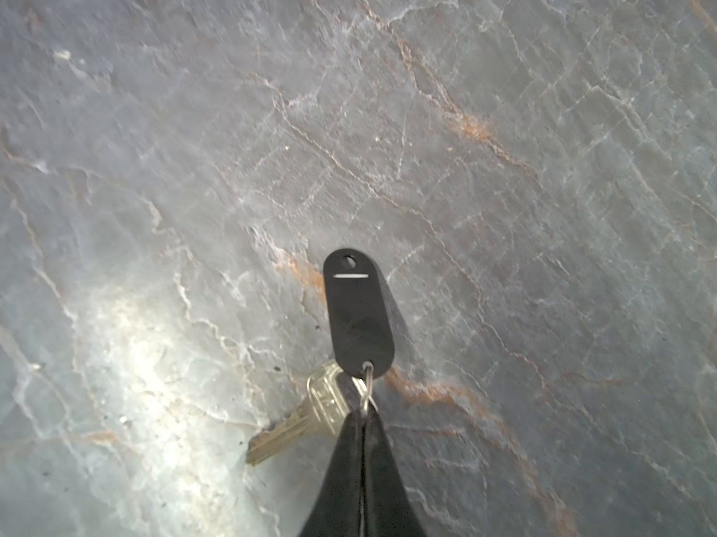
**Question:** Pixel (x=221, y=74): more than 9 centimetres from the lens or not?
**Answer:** yes

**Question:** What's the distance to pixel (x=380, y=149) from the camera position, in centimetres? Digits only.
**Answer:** 13.3

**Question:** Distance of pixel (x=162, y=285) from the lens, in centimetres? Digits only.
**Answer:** 11.4

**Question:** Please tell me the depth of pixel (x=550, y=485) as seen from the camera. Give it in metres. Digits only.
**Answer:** 0.128

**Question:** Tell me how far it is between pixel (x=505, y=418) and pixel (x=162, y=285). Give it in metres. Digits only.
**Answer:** 0.146

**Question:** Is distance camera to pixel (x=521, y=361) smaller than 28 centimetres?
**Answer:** yes

